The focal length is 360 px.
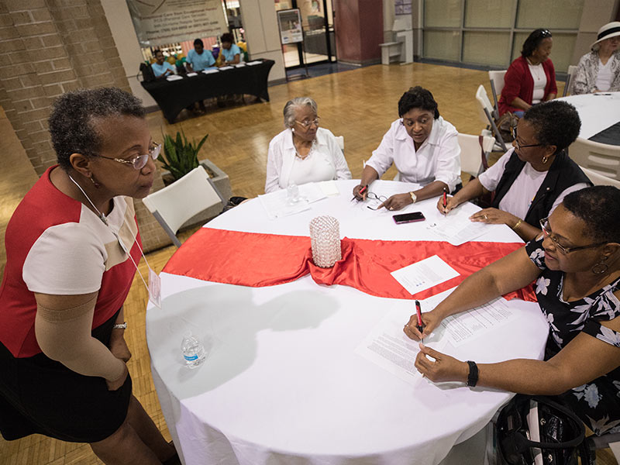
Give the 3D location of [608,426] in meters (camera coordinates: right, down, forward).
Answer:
(1.11, 0.72, 1.36)

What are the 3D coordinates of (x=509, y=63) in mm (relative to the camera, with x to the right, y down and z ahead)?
(4900, -4158, 8922)

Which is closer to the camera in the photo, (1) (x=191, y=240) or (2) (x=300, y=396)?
(2) (x=300, y=396)

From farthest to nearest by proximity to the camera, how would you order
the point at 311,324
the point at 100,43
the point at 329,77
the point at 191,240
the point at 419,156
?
1. the point at 329,77
2. the point at 100,43
3. the point at 419,156
4. the point at 191,240
5. the point at 311,324

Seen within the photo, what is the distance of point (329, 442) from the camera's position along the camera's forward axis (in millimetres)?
1019

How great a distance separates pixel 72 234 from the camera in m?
1.00

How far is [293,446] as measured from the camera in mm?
1021

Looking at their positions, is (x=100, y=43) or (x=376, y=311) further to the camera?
(x=100, y=43)

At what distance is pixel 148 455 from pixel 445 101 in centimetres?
732

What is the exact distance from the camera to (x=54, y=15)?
116 inches

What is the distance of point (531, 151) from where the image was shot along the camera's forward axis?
1910 mm

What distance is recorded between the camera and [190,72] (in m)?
8.30

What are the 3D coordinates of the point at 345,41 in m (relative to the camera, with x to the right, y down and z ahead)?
(1.13, -6.14, 11.69)

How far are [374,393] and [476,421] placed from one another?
0.29m

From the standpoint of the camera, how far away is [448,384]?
1.15 meters

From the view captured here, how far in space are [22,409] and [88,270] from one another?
0.70m

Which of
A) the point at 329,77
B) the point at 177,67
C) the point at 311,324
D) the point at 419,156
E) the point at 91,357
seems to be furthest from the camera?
the point at 329,77

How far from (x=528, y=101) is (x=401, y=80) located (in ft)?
17.1

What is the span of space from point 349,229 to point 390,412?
1061 millimetres

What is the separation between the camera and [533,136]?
1.86m

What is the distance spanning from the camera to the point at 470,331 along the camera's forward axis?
4.39 feet

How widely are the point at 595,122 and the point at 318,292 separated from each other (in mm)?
3186

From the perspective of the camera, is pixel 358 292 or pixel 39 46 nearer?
pixel 358 292
